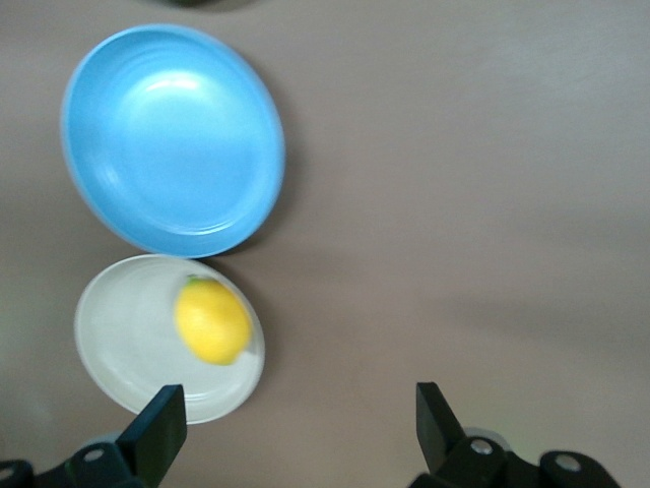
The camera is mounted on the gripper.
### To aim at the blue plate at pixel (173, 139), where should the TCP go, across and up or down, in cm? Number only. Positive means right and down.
[-12.8, -13.3]

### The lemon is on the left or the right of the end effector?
left

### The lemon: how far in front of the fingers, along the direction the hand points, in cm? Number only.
20.8

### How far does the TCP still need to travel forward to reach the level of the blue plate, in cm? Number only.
21.1

